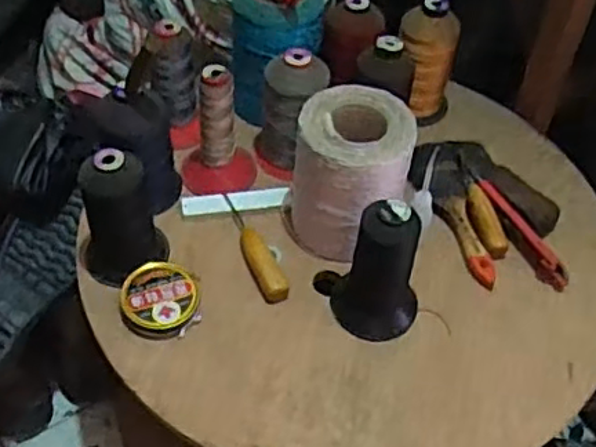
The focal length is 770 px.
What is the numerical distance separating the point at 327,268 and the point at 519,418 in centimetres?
21.9

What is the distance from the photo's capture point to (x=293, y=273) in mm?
733

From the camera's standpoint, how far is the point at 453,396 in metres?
0.661

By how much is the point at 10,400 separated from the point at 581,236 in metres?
0.703

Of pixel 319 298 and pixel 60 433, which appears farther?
pixel 60 433

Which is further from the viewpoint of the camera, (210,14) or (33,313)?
(210,14)

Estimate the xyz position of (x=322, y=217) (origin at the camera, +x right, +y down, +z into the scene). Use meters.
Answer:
(0.023, -0.006, 0.722)

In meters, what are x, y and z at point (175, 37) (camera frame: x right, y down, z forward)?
(-0.123, -0.187, 0.772)

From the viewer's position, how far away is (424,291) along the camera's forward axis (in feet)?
2.392

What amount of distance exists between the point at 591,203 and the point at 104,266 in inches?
19.14

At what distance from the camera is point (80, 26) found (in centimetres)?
114.3

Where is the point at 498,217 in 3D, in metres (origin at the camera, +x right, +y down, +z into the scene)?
(0.197, -0.006, 0.764)

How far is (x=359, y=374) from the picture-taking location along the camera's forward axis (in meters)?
0.670

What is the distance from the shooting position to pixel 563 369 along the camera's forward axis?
683 mm

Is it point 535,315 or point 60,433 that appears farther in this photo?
point 60,433

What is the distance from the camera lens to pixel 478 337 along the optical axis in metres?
0.703

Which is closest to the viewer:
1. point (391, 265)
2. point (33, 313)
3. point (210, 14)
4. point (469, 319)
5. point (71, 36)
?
point (391, 265)

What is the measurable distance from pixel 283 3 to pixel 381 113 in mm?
171

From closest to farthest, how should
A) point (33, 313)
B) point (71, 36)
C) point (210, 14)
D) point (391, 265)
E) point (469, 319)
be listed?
1. point (391, 265)
2. point (469, 319)
3. point (33, 313)
4. point (210, 14)
5. point (71, 36)

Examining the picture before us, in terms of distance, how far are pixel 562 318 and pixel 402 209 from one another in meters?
0.215

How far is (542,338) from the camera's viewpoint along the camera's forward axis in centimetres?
70.5

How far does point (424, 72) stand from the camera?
2.732 feet

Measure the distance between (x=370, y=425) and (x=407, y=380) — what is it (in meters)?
0.057
